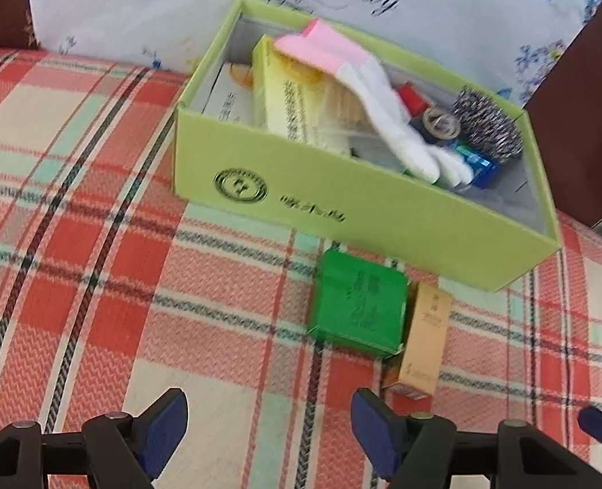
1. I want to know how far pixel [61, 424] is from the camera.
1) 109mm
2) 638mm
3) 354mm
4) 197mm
4) 197mm
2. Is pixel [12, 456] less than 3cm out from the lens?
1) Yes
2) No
2) No
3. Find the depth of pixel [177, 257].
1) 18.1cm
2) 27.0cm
2) 27.0cm
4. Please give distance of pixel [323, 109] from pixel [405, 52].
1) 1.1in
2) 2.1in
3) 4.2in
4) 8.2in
3) 4.2in
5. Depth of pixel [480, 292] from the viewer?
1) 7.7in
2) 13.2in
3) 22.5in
2) 13.2in
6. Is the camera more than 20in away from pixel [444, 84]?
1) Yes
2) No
2) No
